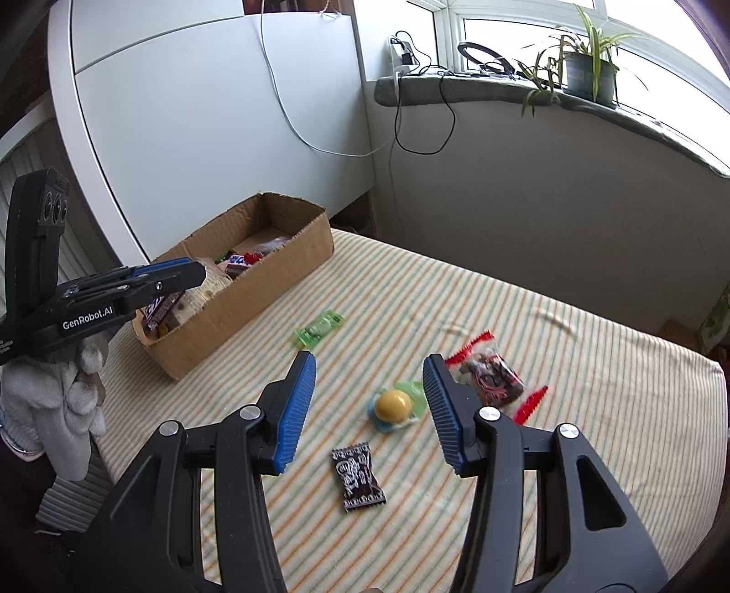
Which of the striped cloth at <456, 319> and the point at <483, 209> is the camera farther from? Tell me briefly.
The point at <483, 209>, by depth.
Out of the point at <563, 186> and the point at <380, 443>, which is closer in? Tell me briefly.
That would be the point at <380, 443>.
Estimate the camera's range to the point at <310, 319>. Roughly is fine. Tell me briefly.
It's 287mm away.
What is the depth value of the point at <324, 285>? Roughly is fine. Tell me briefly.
321mm, roughly.
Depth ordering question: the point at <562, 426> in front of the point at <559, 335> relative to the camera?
yes
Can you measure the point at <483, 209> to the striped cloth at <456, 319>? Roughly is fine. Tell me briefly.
Straight line: 472mm.
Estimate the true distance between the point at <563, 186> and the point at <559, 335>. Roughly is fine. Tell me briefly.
Looks like 428mm.
